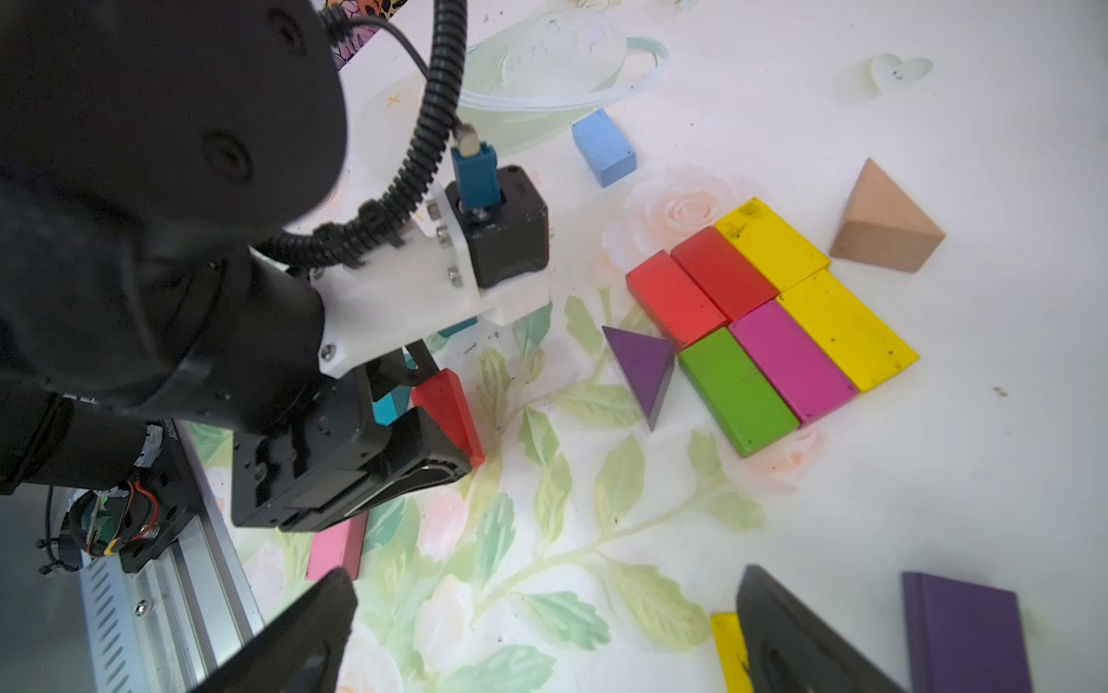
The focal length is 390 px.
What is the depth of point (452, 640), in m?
0.21
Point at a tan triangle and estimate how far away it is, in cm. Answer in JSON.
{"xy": [890, 237], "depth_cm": 19.7}
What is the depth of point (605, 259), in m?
0.27
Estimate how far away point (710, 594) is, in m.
0.18
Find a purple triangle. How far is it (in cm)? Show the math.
Location: (644, 354)
Edge pixels: (626, 379), (673, 356)
Apparent size = √((673 - 626)² + (379 - 356)²) = 52 px
True size ≈ 2.6 cm
Distance = focal length × true size / apparent size = 390 × 2.6 / 52 = 19.5 cm
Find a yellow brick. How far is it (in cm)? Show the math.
Location: (852, 335)
Edge pixels: (823, 350), (868, 309)
Apparent size = √((868 - 823)² + (350 - 309)²) = 61 px
True size ≈ 3.0 cm
Distance = focal length × true size / apparent size = 390 × 3.0 / 61 = 19.2 cm
